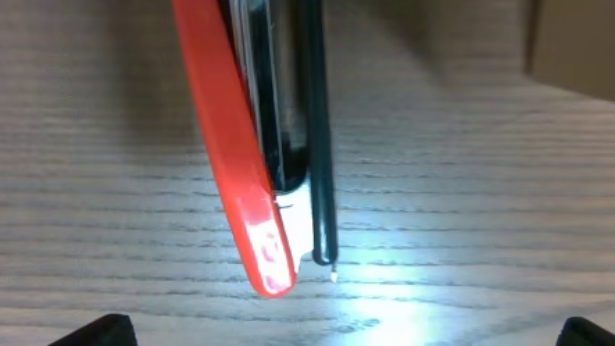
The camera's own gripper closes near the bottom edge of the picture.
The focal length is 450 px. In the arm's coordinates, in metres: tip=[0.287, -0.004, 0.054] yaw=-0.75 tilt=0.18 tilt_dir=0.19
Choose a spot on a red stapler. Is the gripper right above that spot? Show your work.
Red stapler: at (272, 178)
Going straight down, the gripper lands at: (322, 241)
Gap right in the image ≈ -0.015 m
Gap up in the image ≈ 0.020 m
Image right, in the arm's axes = (cos(yaw), sin(yaw)) = (cos(-0.75), sin(-0.75)) = (0.732, -0.682)
Image up, in the arm's axes = (-sin(yaw), cos(yaw)) = (0.682, 0.732)
Move = gap right × image right + gap up × image up = -0.015 × (0.732, -0.682) + 0.020 × (0.682, 0.732) = (0.003, 0.025) m
Target = tip + move = (0.287, -0.004) + (0.003, 0.025) = (0.290, 0.021) m
Length of the move = √(0.003² + 0.025²) = 0.025 m
Lined up (within 0.02 m)? 0.025 ≥ 0.02, so no
